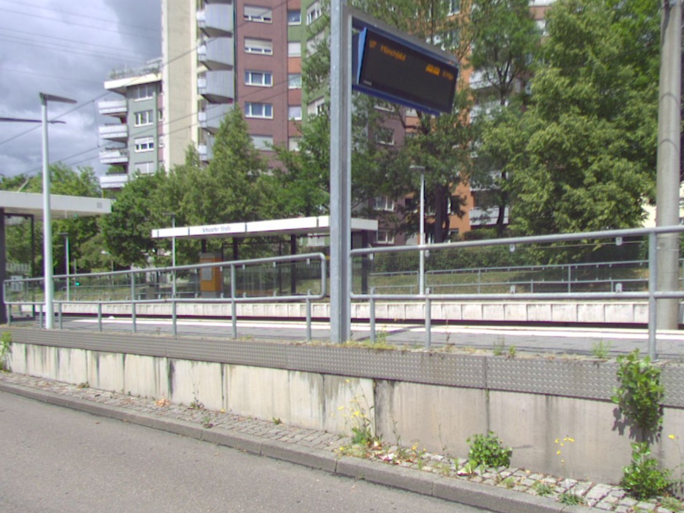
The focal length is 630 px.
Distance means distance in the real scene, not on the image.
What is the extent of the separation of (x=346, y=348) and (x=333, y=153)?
1.86 meters

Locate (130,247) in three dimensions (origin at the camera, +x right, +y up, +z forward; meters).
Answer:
(-14.52, 0.59, 43.99)

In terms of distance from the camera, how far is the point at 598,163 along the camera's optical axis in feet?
73.1

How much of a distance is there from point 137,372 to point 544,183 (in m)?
17.8

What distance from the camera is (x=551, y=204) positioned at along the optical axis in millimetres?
22421

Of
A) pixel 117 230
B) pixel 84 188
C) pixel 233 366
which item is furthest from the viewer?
pixel 84 188

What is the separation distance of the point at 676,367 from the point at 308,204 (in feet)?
126

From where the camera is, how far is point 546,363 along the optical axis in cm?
450

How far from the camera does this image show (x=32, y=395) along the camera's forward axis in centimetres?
971

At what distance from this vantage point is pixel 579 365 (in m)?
4.30

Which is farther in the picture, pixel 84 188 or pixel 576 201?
pixel 84 188

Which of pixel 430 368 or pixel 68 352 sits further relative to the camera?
pixel 68 352

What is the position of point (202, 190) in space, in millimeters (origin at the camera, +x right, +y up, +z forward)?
(-8156, 3756, 37563)

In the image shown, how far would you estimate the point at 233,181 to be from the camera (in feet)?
121

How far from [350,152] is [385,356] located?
6.56 ft

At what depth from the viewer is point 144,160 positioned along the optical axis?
71946mm

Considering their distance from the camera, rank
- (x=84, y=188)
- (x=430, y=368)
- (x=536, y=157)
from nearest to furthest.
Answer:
(x=430, y=368) < (x=536, y=157) < (x=84, y=188)

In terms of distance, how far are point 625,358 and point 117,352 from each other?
7.08 m

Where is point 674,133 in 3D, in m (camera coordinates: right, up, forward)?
(4.83, 1.73, 8.93)

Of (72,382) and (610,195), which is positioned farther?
(610,195)

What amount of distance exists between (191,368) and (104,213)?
7.52 m

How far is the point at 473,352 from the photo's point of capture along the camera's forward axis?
4973 mm

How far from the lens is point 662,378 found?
3.96 m
